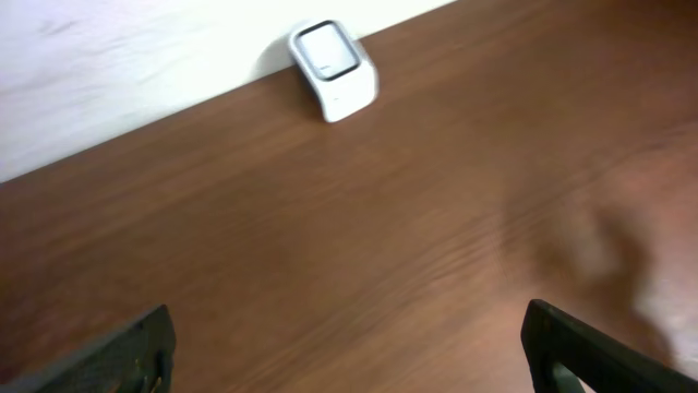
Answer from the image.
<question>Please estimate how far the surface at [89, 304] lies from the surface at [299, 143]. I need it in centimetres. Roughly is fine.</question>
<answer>33 centimetres</answer>
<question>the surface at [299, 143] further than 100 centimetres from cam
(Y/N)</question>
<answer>N</answer>
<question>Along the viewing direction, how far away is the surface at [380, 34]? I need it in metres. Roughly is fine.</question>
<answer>0.64 metres</answer>
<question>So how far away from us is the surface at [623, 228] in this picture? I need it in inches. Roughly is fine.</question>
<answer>19 inches</answer>
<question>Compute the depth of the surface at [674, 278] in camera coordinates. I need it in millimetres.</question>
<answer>445 millimetres</answer>
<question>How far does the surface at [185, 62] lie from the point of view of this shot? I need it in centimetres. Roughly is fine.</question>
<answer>50 centimetres</answer>
